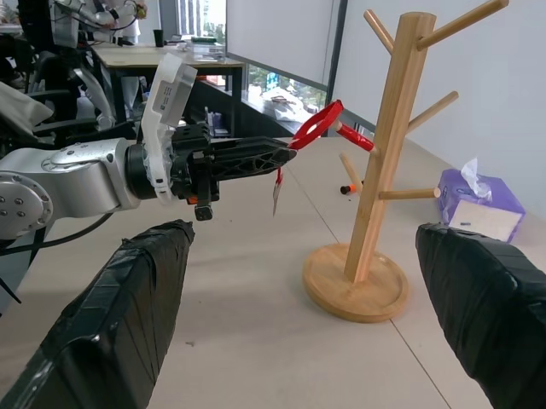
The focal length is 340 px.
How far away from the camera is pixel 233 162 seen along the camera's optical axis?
277 millimetres

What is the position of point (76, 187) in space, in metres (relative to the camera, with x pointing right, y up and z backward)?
(-0.150, 0.013, -0.260)

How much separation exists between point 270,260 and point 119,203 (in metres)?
0.209

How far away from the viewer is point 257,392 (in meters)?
0.283

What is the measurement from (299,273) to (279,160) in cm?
18.0

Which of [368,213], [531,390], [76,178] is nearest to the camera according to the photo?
[531,390]

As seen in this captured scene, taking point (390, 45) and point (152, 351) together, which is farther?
point (390, 45)

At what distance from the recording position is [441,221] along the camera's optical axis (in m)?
0.547

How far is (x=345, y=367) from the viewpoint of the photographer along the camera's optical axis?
1.011ft

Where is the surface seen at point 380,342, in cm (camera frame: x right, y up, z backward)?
(11.3, -13.9, -33.4)

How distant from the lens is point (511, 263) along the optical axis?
68 millimetres

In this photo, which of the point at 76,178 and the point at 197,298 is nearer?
the point at 76,178

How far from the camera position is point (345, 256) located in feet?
1.389

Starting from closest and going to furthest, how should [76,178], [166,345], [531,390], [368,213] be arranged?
[531,390] → [166,345] → [76,178] → [368,213]

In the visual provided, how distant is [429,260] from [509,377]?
0.113 feet

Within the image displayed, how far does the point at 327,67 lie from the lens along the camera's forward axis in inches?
50.00

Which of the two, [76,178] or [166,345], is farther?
[76,178]

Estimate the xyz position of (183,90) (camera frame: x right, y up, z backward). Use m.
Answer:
(-0.065, 0.087, -0.258)

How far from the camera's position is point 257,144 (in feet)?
0.921

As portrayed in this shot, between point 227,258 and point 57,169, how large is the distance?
8.84 inches

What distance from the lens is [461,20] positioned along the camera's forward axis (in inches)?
9.14

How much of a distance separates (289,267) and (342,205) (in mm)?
191

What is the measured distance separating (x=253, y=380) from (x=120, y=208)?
189 millimetres
